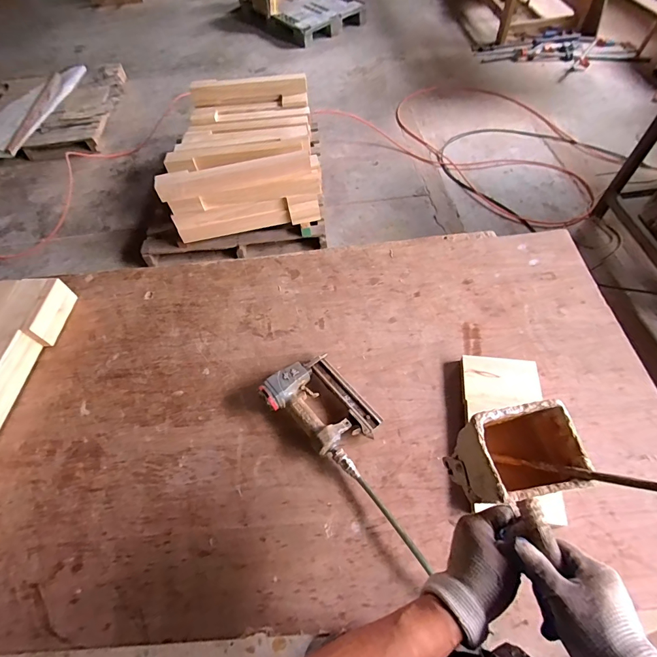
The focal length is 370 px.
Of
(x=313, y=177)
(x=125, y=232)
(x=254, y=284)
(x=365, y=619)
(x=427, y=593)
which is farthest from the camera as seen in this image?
(x=125, y=232)

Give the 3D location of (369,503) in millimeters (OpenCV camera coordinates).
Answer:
(76, 327, 688)

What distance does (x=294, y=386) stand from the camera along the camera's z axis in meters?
0.781

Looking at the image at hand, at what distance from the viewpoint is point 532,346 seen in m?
0.857

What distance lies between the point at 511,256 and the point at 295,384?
70.2 cm

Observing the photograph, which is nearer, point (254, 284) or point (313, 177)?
point (254, 284)

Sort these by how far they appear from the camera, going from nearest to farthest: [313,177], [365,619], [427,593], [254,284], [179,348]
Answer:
[427,593]
[365,619]
[179,348]
[254,284]
[313,177]

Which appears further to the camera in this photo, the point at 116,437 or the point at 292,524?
the point at 116,437

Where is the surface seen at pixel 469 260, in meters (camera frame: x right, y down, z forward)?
(0.390, -0.186, 1.016)

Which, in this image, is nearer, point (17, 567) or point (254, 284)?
point (17, 567)

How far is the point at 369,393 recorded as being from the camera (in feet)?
2.672

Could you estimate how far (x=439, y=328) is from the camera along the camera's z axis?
2.975 ft

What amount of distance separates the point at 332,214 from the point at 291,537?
210.7 centimetres

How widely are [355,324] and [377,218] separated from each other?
1721mm

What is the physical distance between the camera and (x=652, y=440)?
0.723 meters

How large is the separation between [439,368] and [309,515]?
1.367 ft

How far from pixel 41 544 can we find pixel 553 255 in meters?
1.337

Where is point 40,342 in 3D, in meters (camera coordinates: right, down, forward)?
(-0.703, 0.034, 0.899)

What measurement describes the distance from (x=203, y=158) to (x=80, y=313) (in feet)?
4.716

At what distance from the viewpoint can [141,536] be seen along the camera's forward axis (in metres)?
0.680

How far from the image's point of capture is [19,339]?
0.853m

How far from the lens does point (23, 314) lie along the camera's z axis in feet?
2.883

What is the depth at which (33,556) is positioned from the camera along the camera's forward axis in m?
0.676
